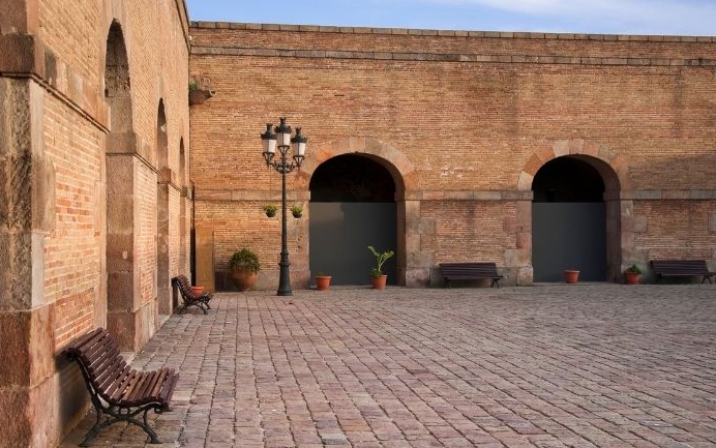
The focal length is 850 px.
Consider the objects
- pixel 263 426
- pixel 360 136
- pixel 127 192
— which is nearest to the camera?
pixel 263 426

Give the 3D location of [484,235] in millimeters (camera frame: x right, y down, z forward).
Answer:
(3089, 277, 20655)

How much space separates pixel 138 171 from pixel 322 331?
345 cm

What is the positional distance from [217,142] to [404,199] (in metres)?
4.58

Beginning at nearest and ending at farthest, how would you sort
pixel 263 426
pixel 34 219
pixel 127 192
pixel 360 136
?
pixel 34 219 → pixel 263 426 → pixel 127 192 → pixel 360 136

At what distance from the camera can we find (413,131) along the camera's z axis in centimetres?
2031

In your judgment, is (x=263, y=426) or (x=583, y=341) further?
(x=583, y=341)

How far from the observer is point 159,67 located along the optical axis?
41.8ft

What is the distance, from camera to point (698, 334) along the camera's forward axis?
36.5ft

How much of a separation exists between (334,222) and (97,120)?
14.5 metres

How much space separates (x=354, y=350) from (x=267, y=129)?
28.9ft

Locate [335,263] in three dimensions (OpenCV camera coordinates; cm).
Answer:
(-56, 99, 2138)

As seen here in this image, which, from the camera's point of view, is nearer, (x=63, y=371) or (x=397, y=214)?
(x=63, y=371)

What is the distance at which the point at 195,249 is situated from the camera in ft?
63.4

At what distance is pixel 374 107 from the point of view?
66.1 feet

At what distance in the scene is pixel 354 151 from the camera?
2008 cm

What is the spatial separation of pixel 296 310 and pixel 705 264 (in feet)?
38.2

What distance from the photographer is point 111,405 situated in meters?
5.57

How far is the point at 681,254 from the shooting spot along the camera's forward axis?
2122 cm

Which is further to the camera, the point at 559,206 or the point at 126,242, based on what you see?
the point at 559,206

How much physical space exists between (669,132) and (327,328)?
12861 millimetres

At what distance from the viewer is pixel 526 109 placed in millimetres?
20720

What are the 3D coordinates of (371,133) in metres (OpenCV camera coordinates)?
(0.33, -2.14, 20.15)
